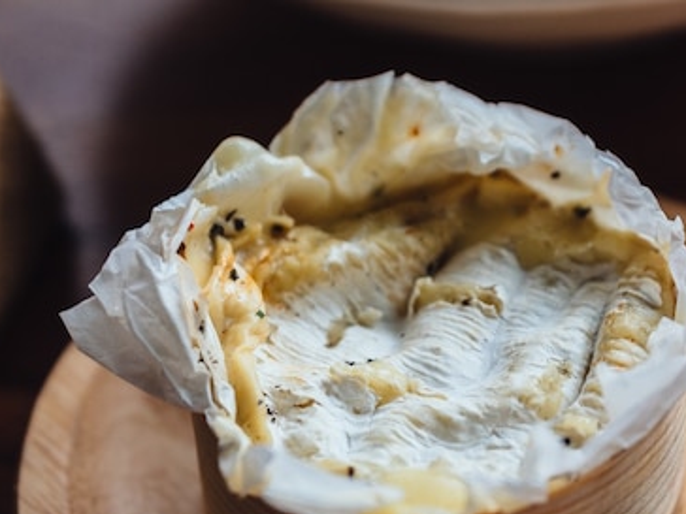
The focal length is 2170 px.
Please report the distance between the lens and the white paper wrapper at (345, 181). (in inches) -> That's 18.6 in.
